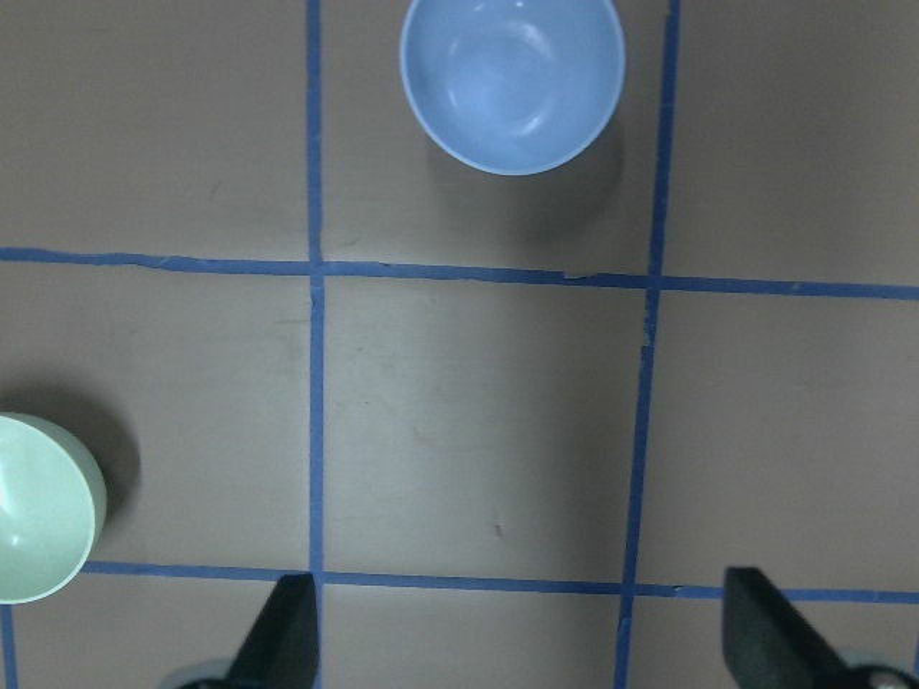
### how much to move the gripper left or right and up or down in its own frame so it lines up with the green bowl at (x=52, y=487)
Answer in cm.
left by 31.1cm; down by 7.8cm

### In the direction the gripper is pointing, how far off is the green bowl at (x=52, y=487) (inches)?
approximately 12.4in

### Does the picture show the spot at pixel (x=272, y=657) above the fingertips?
no

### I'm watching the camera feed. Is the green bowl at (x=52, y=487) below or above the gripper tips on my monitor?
above

